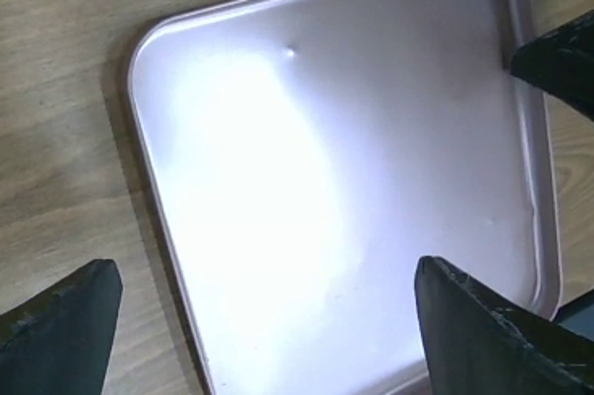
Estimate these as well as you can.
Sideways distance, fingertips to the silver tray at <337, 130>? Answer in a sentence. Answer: The horizontal offset in the image from the tool tip to the silver tray at <337, 130> is 29 millimetres to the right.
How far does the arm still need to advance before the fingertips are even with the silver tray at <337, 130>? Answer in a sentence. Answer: The axial distance from the jaws to the silver tray at <337, 130> is 105 millimetres.
